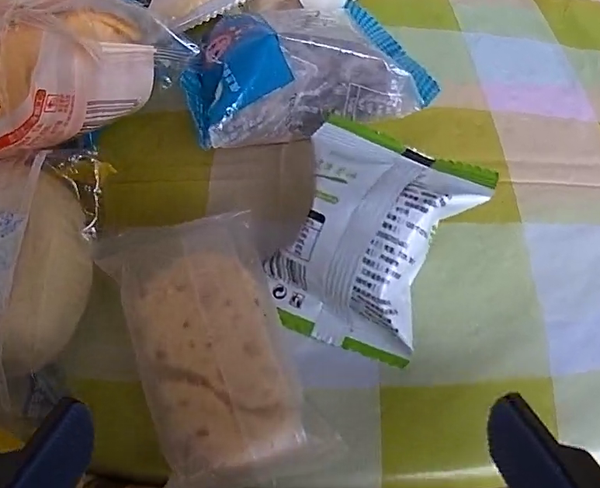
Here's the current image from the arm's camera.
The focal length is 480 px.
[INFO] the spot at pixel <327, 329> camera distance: 14 cm
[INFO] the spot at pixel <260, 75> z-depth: 14 cm
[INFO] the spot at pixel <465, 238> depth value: 16 cm
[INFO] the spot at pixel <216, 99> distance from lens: 14 cm
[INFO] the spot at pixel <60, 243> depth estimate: 13 cm
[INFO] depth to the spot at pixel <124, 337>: 14 cm
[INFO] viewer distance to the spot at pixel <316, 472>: 12 cm
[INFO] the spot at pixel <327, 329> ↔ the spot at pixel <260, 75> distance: 8 cm
